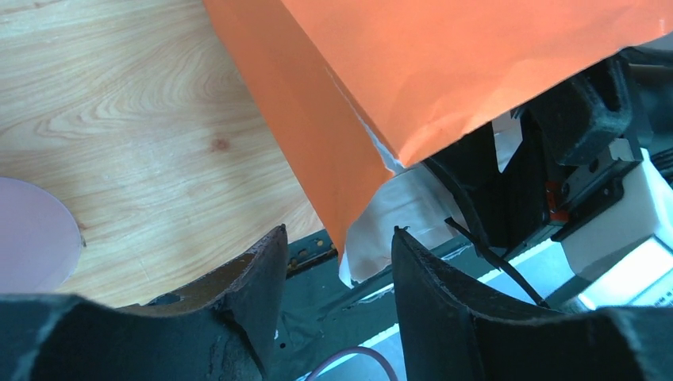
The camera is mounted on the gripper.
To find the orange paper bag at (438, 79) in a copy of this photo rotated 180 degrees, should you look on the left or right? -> left
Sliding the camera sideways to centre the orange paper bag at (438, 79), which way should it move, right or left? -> right
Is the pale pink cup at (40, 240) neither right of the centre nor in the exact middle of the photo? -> yes
